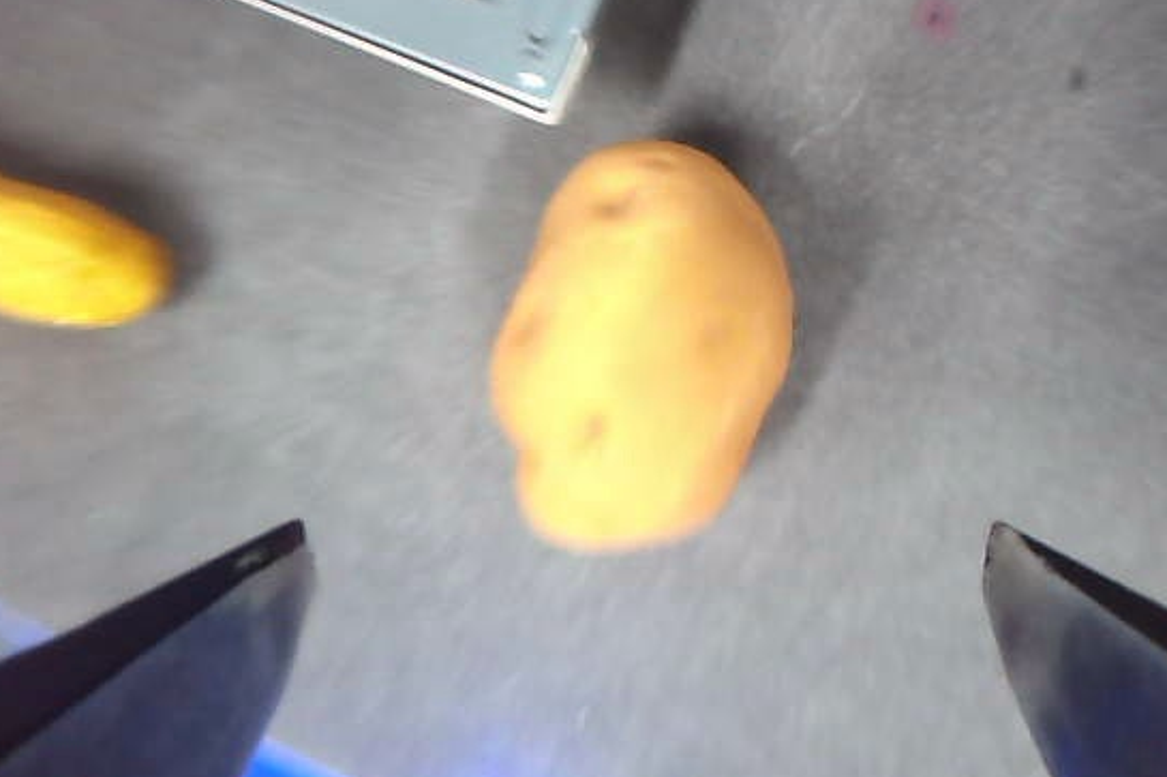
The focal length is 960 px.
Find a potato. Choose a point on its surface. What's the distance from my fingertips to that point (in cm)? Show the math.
Where the fingertips would meet: at (652, 546), depth ≈ 13.4 cm
Potato: at (643, 347), depth ≈ 19.9 cm
Ahead = object depth − fingertip depth = 19.9 − 13.4 = 6.5 cm
Right of the fingertips ≈ -0.2 cm
Down from the fingertips ≈ -2.9 cm
Distance = √(ahead² + right² + down²) = √(6.5² + (-0.2)² + (-2.9)²) = 7.1 cm
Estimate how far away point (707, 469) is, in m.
0.208
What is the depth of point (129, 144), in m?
0.281
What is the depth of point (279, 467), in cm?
27.8
